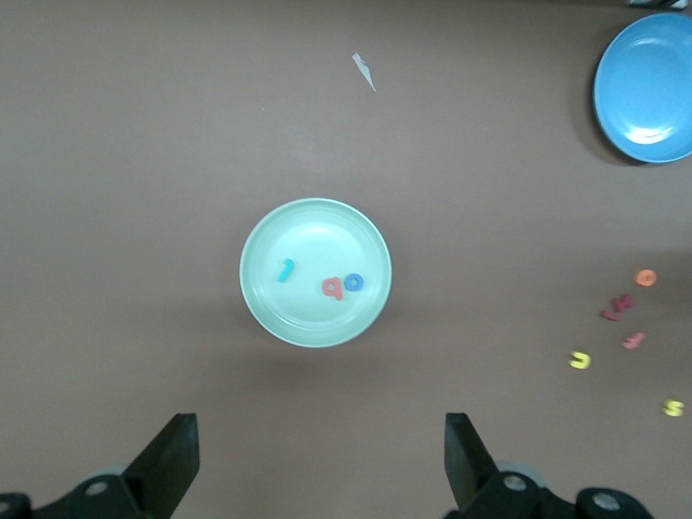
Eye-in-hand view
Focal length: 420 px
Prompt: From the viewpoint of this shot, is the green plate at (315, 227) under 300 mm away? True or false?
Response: false

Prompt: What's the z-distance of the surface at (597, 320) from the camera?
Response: around 621 mm

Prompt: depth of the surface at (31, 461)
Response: around 569 mm

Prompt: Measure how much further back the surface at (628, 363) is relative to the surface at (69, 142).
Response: around 104 mm

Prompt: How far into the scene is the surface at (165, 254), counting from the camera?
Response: around 556 mm

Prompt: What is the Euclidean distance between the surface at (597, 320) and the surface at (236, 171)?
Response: around 564 mm

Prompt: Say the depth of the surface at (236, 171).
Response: around 552 mm

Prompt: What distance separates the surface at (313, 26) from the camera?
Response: around 541 mm

